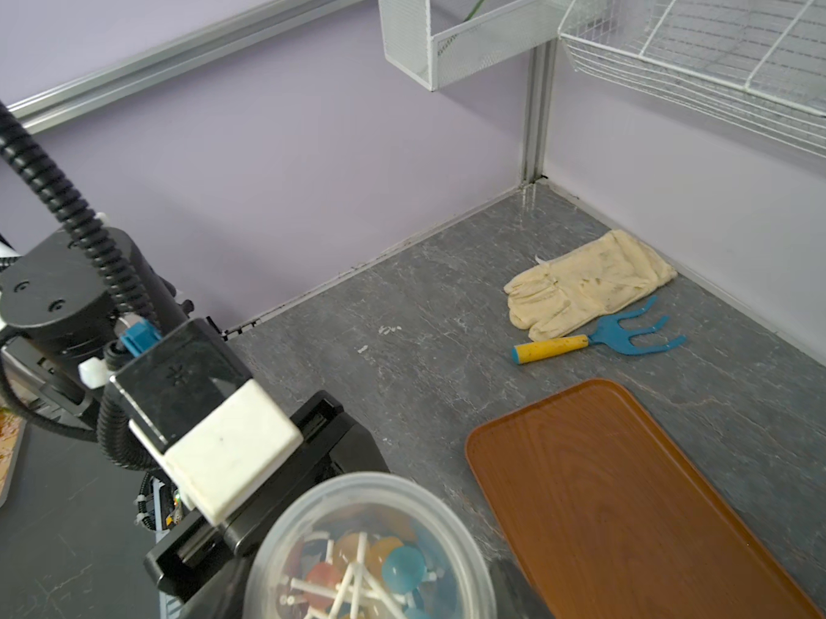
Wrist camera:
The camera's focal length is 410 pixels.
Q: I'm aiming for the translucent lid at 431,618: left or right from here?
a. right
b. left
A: a
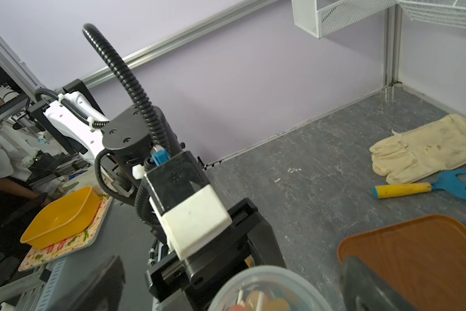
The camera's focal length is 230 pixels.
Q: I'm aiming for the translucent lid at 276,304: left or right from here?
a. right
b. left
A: a
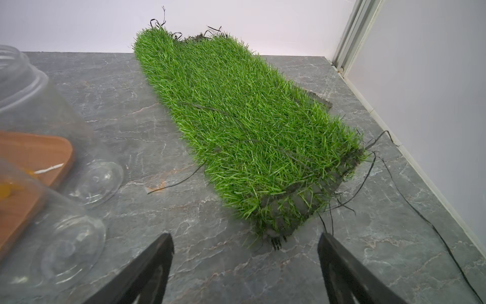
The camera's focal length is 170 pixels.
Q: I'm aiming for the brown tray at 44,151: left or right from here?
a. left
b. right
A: a
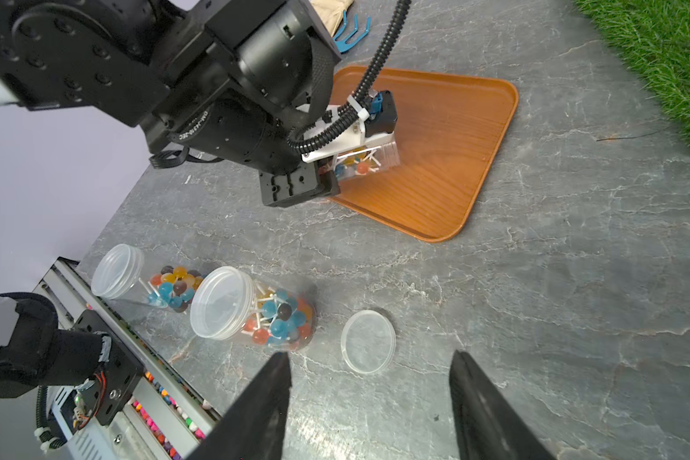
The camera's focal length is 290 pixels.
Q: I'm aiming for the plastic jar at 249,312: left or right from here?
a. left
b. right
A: a
